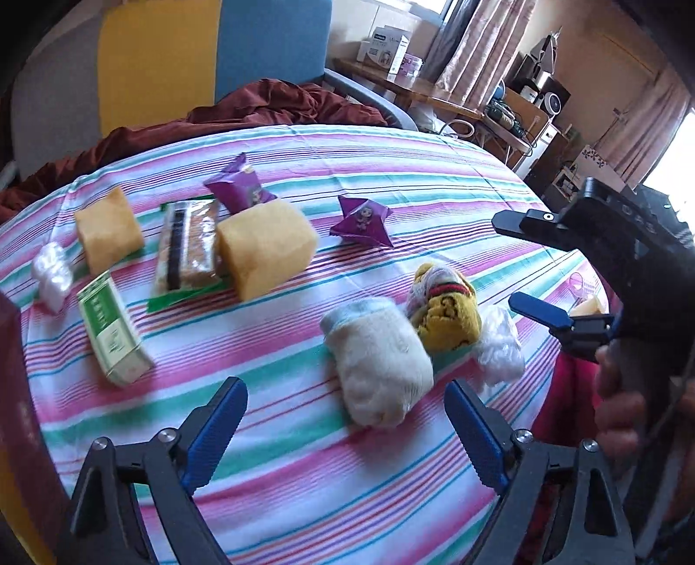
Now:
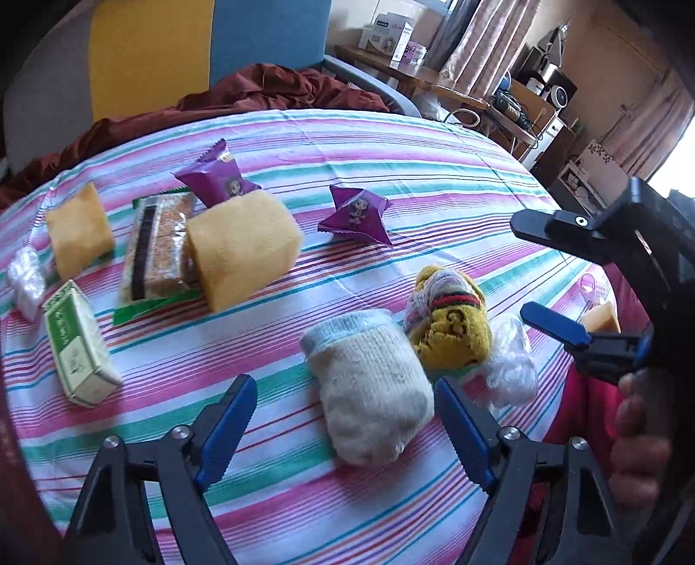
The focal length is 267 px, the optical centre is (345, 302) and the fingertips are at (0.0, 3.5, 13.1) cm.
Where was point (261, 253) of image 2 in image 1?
[284, 251]
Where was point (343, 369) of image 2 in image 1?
[357, 342]
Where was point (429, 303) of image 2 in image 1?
[426, 293]
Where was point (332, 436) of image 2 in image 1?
[348, 402]
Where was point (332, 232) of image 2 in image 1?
[342, 236]
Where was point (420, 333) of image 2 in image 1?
[419, 318]
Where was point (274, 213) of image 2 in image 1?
[294, 218]
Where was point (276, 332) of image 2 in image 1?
[298, 319]
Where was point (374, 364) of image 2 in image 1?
[383, 337]
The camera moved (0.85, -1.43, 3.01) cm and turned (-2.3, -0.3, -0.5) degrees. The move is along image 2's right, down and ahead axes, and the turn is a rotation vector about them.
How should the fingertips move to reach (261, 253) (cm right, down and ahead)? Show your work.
Match in image 1: (284, 251)
Lens distortion: too large to triangulate
Estimated depth ≈ 14.7 cm
Right of the camera ≈ -4.9 cm
Down from the camera ≈ -2.9 cm
Offset = (right, down, depth) - fingertips = (-4.9, -2.9, 14.7) - (0.0, 3.5, 13.1) = (-4.9, -6.4, 1.6) cm
Between the fingers? no
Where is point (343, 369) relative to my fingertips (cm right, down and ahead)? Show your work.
Match in image 1: (357, 342)
Lens distortion: small
Corrected for the turn = (357, 342) rotated by (2.3, 0.3, 0.5) degrees = (358, 331)
Shift in y = 331 - 369 = -38 px
Pixels from centre = 331 - 302 = 29 px
Depth = (focal length · move down - pixels from centre · move ahead) / shift = (267 · (-1.43) - 29 · 3.01) / (-38) = (-381.81 - 87.29) / (-38) = -469.1 / (-38) = 12.3 cm
Right of the camera = (x - centre x) · depth / focal length = (343 - 345) · 12.3 / 267 = -0.1 cm
Down from the camera = (y - centre y) · depth / focal length = (369 - 302) · 12.3 / 267 = 3.1 cm
Offset = (right, down, depth) - fingertips = (-0.1, 3.1, 12.3) - (0.0, 3.5, 13.1) = (-0.1, -0.4, -0.8) cm
Between the fingers? yes
